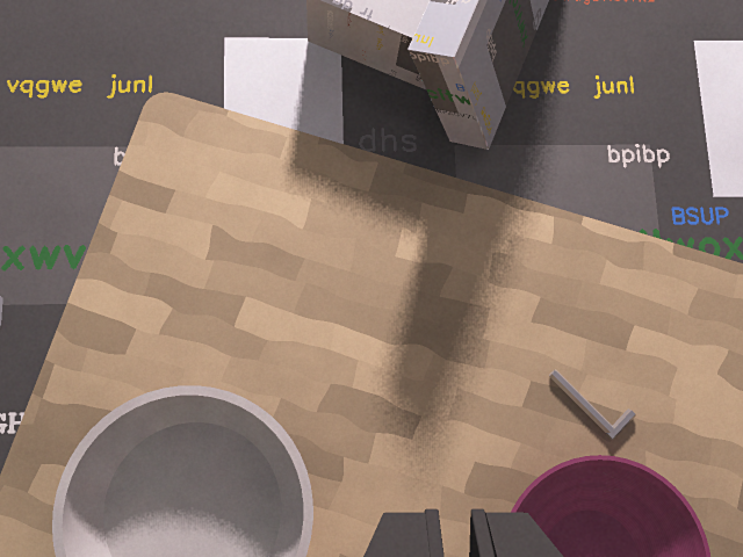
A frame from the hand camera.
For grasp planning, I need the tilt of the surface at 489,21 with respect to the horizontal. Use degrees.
66
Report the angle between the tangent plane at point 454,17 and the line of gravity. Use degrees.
66
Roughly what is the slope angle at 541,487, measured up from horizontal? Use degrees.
48
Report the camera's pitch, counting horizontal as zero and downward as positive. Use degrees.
77
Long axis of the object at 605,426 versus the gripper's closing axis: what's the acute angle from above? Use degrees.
46
